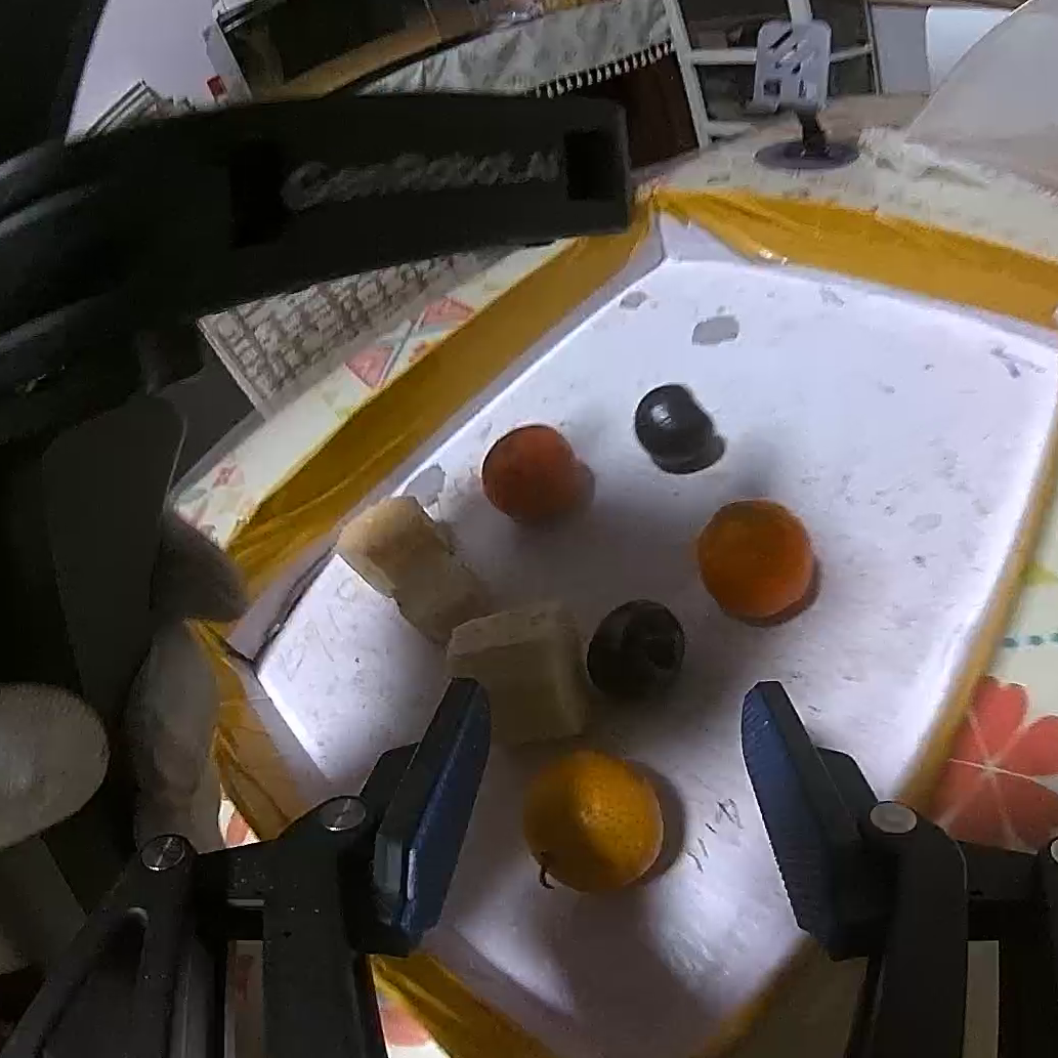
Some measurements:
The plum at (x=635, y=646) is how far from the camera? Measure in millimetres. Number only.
162

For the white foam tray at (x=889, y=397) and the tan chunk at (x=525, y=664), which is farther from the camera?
white foam tray

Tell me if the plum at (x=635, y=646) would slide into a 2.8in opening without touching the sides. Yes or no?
Yes

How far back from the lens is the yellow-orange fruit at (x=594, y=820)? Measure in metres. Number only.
0.127

